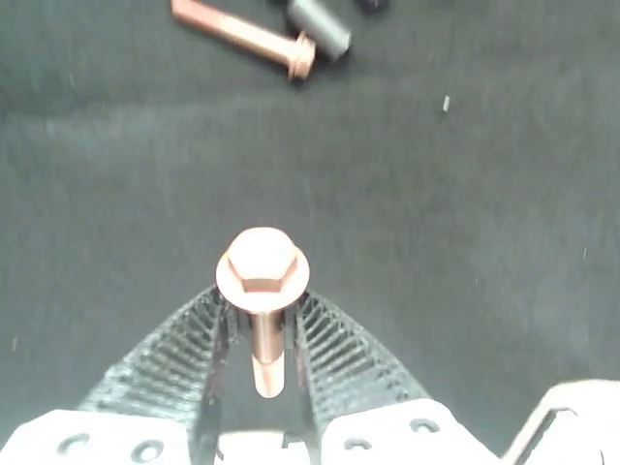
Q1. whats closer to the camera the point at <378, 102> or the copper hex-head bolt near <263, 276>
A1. It looks like the copper hex-head bolt near <263, 276> is nearer.

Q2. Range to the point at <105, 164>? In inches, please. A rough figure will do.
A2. Approximately 9 inches.

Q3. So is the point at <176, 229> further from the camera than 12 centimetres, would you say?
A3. Yes.

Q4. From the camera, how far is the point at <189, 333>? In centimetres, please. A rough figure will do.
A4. It's about 10 centimetres away.

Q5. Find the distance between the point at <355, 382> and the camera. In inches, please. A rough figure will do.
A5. I'd estimate 3 inches.

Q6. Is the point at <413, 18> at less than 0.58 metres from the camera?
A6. Yes.

